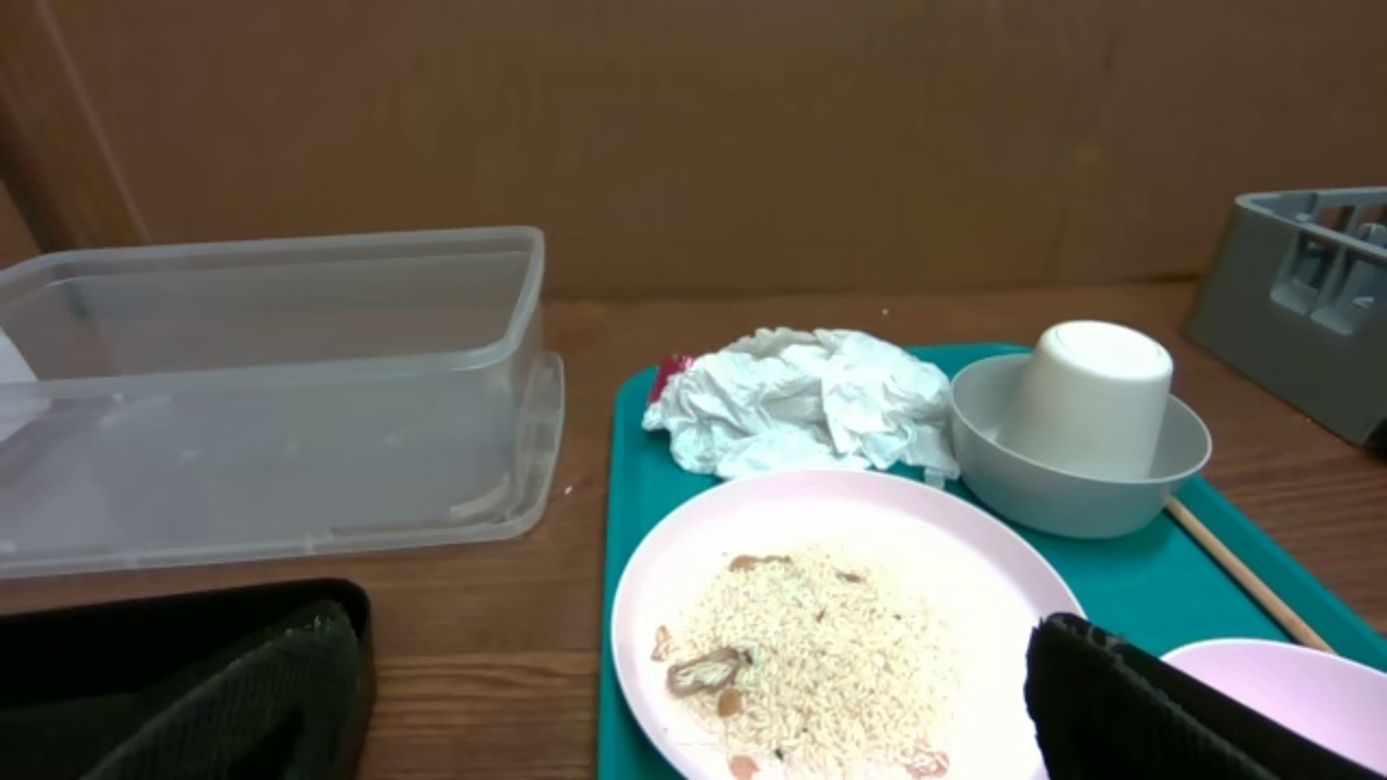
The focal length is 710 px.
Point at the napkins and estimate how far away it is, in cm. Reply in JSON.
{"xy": [802, 401], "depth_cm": 39.3}
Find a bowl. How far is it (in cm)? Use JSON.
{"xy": [1078, 503], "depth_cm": 31.4}
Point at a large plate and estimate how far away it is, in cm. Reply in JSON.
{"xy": [1002, 596], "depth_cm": 29.3}
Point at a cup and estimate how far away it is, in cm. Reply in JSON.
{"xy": [1095, 391], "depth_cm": 31.2}
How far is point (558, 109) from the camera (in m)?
0.538
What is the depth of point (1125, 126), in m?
0.556
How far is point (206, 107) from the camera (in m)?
0.535
